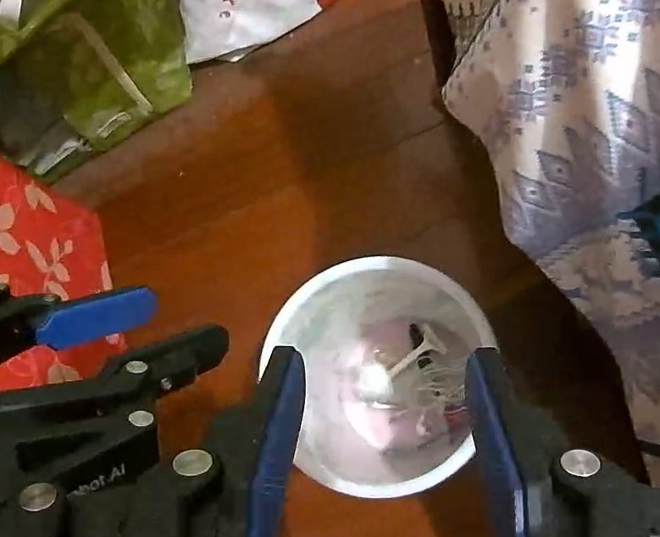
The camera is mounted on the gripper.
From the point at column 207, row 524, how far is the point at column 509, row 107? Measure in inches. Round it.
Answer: Close to 8 inches.
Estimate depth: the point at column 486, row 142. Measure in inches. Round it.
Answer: About 10 inches from the camera.
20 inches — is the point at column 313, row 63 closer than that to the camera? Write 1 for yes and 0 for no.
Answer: 0
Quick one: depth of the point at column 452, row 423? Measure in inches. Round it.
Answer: Approximately 20 inches.
